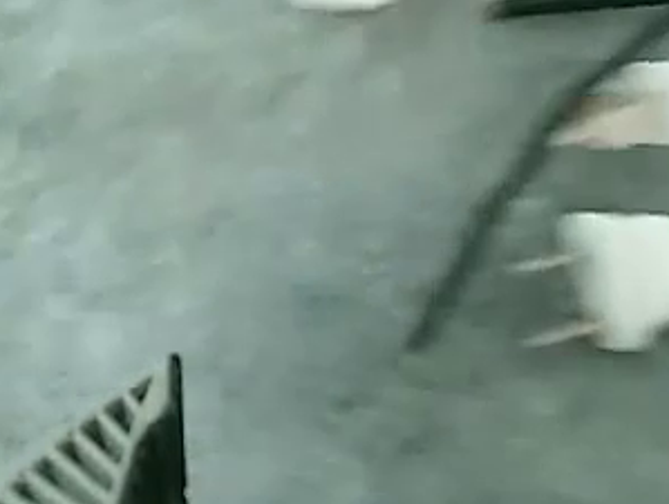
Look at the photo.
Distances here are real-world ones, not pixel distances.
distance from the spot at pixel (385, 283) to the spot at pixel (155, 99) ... 47 mm
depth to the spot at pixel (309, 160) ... 162 mm
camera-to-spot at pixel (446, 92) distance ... 163 mm
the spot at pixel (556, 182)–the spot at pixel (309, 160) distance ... 38 mm
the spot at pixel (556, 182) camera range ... 160 mm
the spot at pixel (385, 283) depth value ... 159 mm
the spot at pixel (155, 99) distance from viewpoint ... 162 mm
